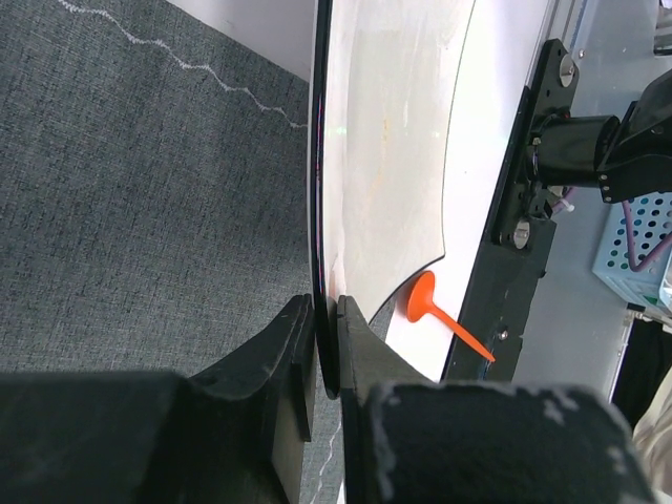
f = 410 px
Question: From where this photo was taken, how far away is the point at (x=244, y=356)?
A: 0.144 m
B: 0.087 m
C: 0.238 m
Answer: B

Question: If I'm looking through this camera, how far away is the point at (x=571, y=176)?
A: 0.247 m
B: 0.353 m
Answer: B

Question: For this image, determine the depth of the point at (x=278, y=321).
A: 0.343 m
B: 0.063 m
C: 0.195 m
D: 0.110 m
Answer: D

